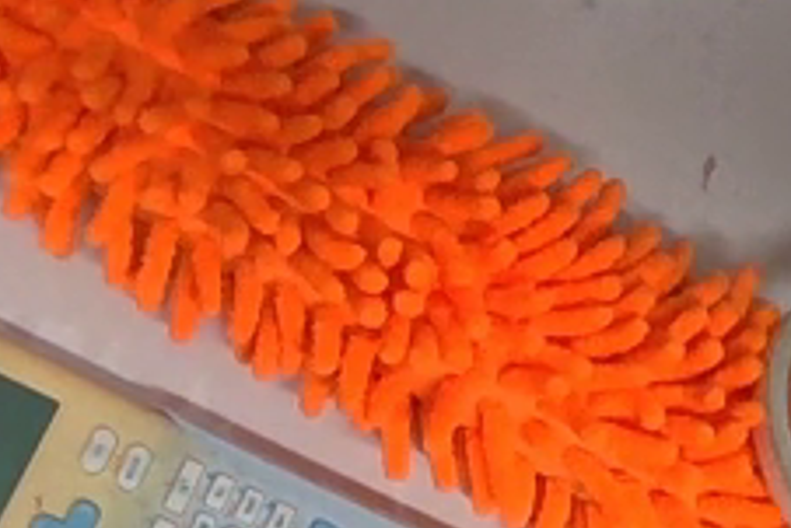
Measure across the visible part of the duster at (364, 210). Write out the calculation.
Physical size ≈ 9.5 cm
Opposite edges: (261, 376), (440, 88)
Apparent size = √((440 - 261)² + (376 - 88)²) = 339 px
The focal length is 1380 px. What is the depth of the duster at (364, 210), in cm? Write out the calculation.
Depth = focal length × physical size / apparent size = 1380 × 9.5 / 339 = 38.7 cm
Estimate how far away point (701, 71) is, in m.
0.425
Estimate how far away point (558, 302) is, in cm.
36.0
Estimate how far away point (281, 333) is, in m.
0.362
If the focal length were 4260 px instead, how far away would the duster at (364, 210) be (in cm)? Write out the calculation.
Depth = focal length × physical size / apparent size = 4260 × 9.5 / 339 = 119.4 cm
